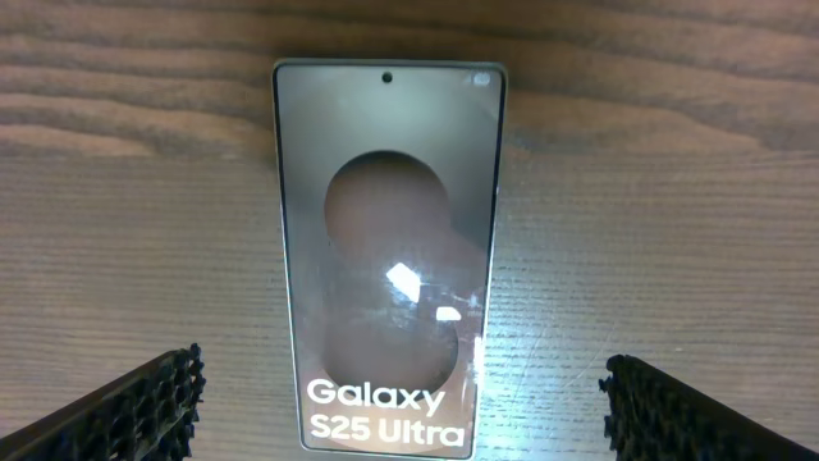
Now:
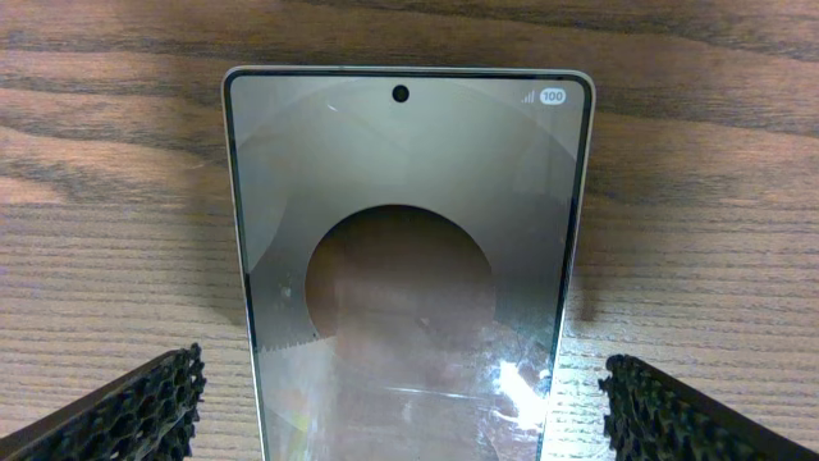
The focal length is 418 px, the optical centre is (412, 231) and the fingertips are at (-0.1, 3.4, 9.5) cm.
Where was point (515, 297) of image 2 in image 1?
[462, 212]
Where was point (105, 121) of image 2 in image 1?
[185, 96]
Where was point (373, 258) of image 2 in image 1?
[369, 186]
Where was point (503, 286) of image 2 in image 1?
[455, 204]
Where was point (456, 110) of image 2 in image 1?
[422, 89]
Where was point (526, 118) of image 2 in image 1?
[465, 94]
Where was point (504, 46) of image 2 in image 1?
[455, 47]
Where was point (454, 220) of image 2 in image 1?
[422, 160]
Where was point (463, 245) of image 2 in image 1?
[428, 176]
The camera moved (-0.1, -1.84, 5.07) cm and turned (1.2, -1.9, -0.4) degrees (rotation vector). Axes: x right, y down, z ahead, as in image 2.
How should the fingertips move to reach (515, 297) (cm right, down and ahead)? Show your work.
Same point in image 1: (462, 212)
Lens distortion: small
With the camera's turn undone = (462, 212) rotated by (-1.2, 1.9, 0.4) degrees = (476, 221)
Disparity in y = 221 − 297 = -76 px
Pixels from centre = 221 − 231 = -10 px
Depth = (focal length × move down − pixels from centre × move ahead) / disparity = (418 × (-1.84) − (-10) × 5.07) / (-76) = (-769.12 − (-50.7)) / (-76) = -718.42 / (-76) = 9.5 cm
Right of the camera = (x − centre x) × depth / focal length = (515 − 412) × 9.5 / 418 = 2.3 cm
Down from the camera = (y − centre y) × depth / focal length = (297 − 231) × 9.5 / 418 = 1.5 cm
Offset = (right, down, depth) − fingertips = (2.3, 1.5, 9.5) − (-0.1, 3.4, 9.5) = (2.4, -1.9, 0.0) cm
Would closing now pinch that exact spot? maybe
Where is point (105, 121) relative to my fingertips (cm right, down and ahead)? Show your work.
Same point in image 1: (185, 96)
Lens distortion: small
With the camera's turn undone = (185, 96) rotated by (-1.2, 1.9, 0.4) degrees = (205, 106)
Disparity in x = 205 − 105 = 100 px
Pixels from centre = 205 − 412 = -207 px
Depth = (focal length × move right − pixels from centre × move ahead) / disparity = (418 × (-0.1) − (-207) × 5.07) / 100 = (-41.8 − (-1049.49)) / 100 = 1007.69 / 100 = 10.1 cm
Right of the camera = (x − centre x) × depth / focal length = (105 − 412) × 10.1 / 418 = -7.4 cm
Down from the camera = (y − centre y) × depth / focal length = (121 − 231) × 10.1 / 418 = -2.7 cm
Offset = (right, down, depth) − fingertips = (-7.4, -2.7, 10.1) − (-0.1, 3.4, 9.5) = (-7.3, -6.1, 0.6) cm
Would closing now pinch that exact spot? no
